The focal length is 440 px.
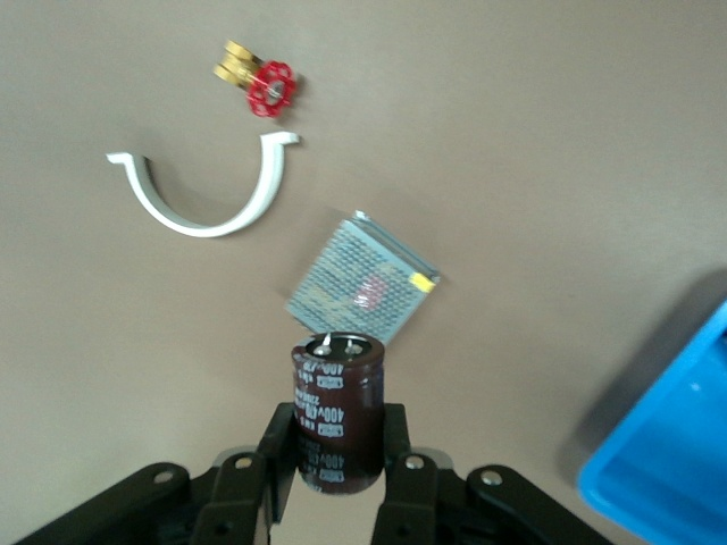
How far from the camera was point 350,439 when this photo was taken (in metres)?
0.133

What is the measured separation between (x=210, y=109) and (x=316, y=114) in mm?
110

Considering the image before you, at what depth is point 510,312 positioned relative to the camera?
428mm

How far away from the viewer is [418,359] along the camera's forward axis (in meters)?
0.458

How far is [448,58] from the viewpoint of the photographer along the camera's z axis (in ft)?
1.264

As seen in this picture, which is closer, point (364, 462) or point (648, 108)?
point (364, 462)

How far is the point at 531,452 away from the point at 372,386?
39.6 centimetres

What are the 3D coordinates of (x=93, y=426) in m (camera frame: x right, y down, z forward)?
(-0.356, 0.194, 0.568)

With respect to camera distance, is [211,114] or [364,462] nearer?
[364,462]

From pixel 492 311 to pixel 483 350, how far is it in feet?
0.136

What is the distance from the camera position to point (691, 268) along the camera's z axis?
1.270 feet

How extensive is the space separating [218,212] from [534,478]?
43.7 centimetres

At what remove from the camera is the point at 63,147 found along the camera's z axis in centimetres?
48.1

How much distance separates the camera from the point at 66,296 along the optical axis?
20.76 inches

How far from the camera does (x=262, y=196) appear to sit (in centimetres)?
42.8

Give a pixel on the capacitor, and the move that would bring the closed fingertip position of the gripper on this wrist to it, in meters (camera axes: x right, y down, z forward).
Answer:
(339, 408), offset (0.002, -0.023, -0.034)

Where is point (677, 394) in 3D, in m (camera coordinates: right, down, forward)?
(0.293, 0.111, 0.412)

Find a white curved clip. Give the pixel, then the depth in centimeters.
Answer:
[202, 229], 45.0 centimeters

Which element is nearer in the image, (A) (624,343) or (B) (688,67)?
(B) (688,67)
